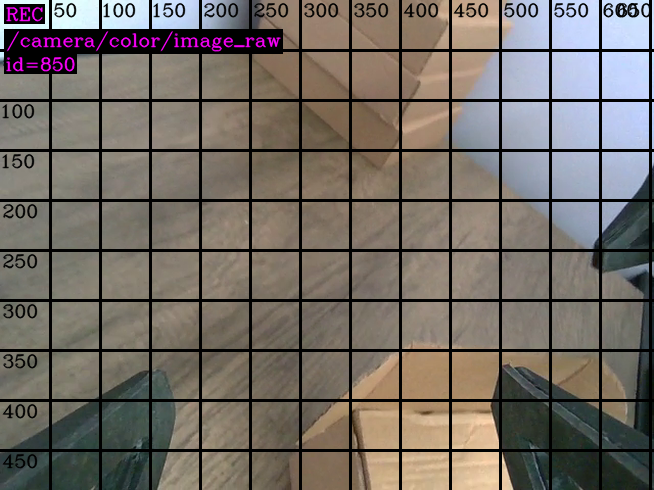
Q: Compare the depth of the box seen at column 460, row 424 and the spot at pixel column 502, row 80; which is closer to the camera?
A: The box seen at column 460, row 424 is closer to the camera.
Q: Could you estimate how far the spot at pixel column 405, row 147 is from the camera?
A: About 53.3 cm from the camera.
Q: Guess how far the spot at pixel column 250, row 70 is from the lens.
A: Its depth is about 56.7 cm.
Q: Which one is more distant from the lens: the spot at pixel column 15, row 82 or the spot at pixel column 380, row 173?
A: the spot at pixel column 380, row 173
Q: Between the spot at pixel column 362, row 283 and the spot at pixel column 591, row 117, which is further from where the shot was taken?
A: The spot at pixel column 591, row 117 is farther.
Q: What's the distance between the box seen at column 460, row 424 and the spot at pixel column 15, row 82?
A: About 48.8 cm, straight-line.
